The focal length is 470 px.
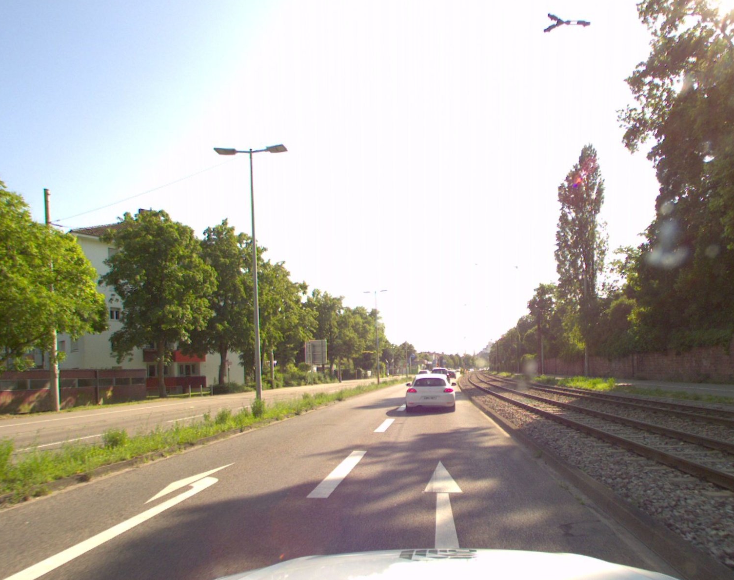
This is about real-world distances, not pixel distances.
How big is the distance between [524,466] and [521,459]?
59cm

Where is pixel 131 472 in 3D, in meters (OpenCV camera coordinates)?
(-3.47, 2.71, 7.27)

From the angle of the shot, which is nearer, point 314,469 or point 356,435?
point 314,469

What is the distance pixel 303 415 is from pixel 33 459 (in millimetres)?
9676

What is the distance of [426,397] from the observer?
51.3ft

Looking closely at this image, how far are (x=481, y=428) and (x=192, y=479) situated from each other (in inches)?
260

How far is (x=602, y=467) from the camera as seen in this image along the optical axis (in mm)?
5524

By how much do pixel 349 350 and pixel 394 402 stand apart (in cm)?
6034

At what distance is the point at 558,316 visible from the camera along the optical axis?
184 feet

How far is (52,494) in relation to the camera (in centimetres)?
608

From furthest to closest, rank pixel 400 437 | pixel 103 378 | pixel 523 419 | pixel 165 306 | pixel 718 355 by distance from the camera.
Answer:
pixel 103 378, pixel 165 306, pixel 718 355, pixel 523 419, pixel 400 437

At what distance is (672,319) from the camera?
2553 cm

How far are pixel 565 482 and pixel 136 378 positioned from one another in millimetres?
35314

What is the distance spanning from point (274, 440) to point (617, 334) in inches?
1272

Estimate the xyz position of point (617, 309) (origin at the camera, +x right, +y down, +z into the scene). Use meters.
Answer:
(20.32, 1.43, 36.13)

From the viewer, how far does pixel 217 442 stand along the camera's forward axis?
33.4 feet

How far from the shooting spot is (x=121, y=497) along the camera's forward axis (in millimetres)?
5818

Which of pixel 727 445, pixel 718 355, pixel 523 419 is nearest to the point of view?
pixel 727 445

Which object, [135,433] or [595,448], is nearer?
[595,448]

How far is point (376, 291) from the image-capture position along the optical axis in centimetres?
4396

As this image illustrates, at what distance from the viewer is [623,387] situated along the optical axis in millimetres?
20741

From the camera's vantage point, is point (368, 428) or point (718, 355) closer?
point (368, 428)

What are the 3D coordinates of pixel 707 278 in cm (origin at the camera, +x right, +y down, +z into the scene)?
(1772, -73, 2279)
